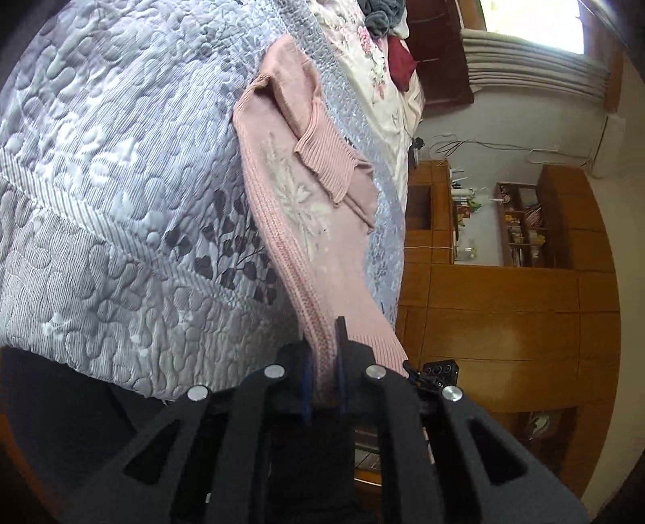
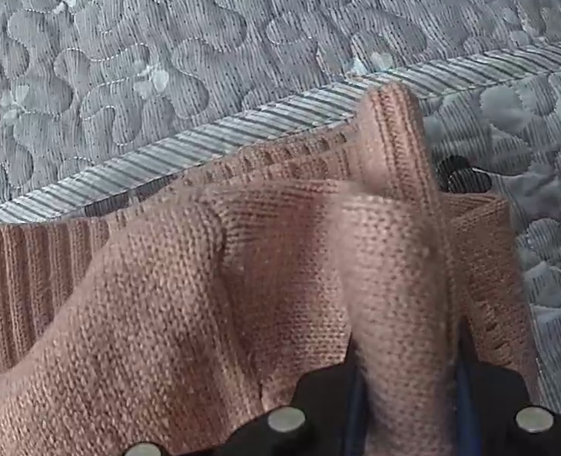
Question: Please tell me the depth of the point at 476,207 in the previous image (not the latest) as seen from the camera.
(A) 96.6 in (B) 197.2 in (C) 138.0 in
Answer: A

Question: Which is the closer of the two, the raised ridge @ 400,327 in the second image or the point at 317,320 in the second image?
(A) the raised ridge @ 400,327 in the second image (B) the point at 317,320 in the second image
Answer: A

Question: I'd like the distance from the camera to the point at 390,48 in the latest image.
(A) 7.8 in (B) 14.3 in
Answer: A

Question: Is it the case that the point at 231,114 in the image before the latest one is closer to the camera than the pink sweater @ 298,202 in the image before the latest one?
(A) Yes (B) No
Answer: A

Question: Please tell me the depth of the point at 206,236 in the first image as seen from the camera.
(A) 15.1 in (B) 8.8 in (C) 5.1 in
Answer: B

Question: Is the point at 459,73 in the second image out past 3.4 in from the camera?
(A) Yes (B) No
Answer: A

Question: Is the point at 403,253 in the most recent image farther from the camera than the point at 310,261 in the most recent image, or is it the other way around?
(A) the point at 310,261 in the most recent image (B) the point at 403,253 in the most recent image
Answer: A

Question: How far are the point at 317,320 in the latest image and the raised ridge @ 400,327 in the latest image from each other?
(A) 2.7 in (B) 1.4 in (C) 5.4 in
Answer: B

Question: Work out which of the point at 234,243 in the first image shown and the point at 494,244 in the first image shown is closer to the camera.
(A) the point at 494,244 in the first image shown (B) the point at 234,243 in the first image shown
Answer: B

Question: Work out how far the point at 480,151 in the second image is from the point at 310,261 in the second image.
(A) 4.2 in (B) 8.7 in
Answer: A

